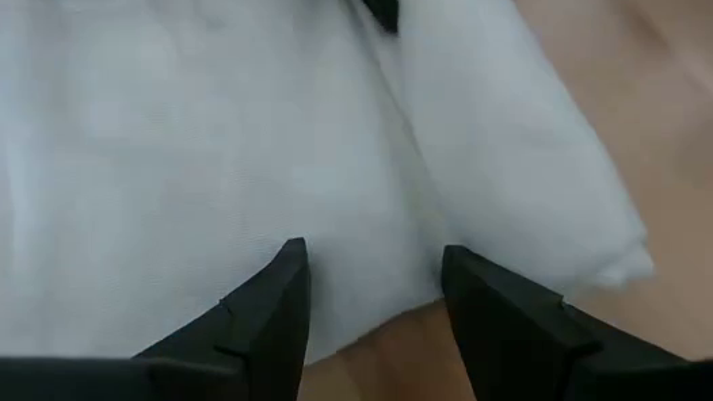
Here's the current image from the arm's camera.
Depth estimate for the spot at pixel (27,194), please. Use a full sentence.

In camera coordinates, the spot at pixel (27,194) has a depth of 10.6 cm.

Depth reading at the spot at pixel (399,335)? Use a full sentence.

The distance between the camera and the spot at pixel (399,335) comes out to 11.1 cm.

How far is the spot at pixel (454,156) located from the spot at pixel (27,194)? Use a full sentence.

The vector from the spot at pixel (454,156) to the spot at pixel (27,194) has a length of 10.9 cm.

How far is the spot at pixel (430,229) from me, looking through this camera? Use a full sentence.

The picture puts the spot at pixel (430,229) at a depth of 11.6 cm.

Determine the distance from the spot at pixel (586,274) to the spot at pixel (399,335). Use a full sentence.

As the crow flies, the spot at pixel (586,274) to the spot at pixel (399,335) is 4.6 cm.

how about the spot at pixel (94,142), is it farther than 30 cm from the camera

no

